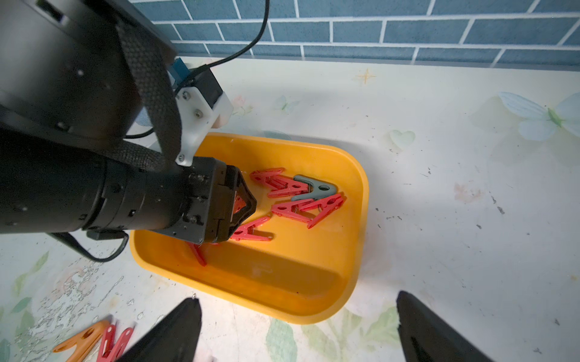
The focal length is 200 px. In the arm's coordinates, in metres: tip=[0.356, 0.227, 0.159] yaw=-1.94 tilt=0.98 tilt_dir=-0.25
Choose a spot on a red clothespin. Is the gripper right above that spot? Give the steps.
Red clothespin: at (329, 204)
Spot straight below the gripper: (317, 307)
Gap right in the picture ≈ 0.021 m
Gap up in the picture ≈ 0.107 m
Picture right, in the arm's axes = (cos(yaw), sin(yaw)) = (cos(-1.94), sin(-1.94)) = (-0.361, -0.933)
Picture up, in the arm's axes = (-sin(yaw), cos(yaw)) = (0.933, -0.361)
Move = gap right · picture right + gap up · picture up = 0.021 · (-0.361, -0.933) + 0.107 · (0.933, -0.361) = (0.092, -0.058) m
Target = tip + move = (0.356, 0.227) + (0.092, -0.058) = (0.448, 0.169) m
Distance to move = √(0.092² + (-0.058)²) = 0.109 m
Lined up (within 0.02 m)? 0.109 ≥ 0.02, so no
